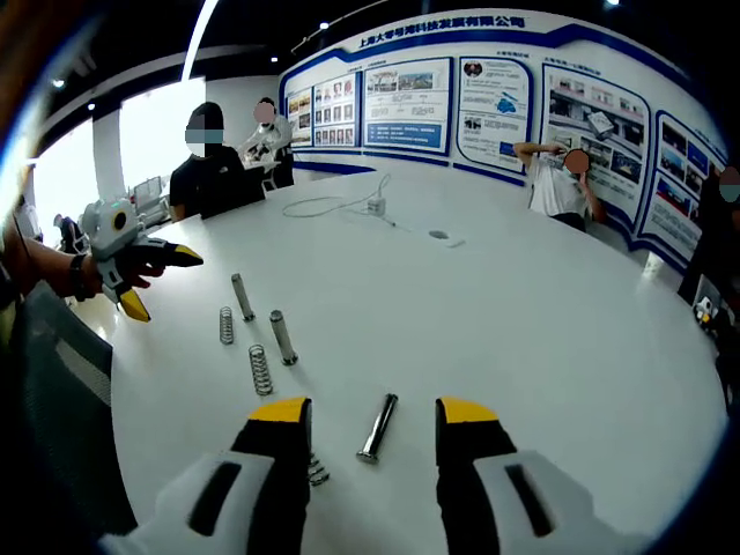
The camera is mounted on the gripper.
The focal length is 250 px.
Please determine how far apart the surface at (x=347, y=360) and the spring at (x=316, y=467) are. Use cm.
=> 10
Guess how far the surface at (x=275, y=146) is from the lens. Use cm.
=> 209
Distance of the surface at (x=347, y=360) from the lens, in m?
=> 0.22
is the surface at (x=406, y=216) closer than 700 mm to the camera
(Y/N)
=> Y
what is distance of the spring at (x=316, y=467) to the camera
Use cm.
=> 13
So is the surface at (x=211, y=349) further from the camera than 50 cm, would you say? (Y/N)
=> N
